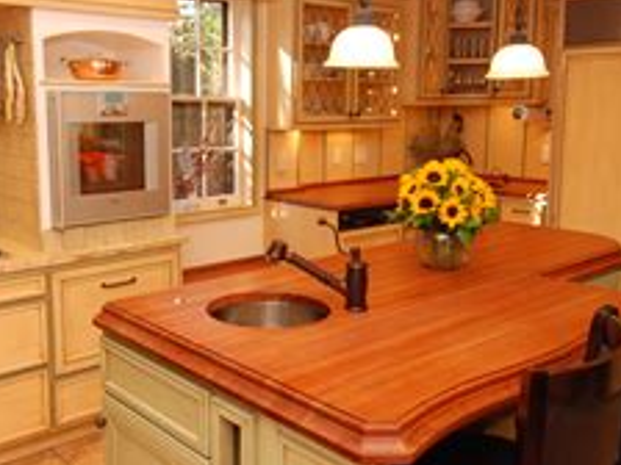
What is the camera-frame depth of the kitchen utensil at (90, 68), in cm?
321.8
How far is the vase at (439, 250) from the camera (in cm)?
241.8
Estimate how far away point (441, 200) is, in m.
2.38
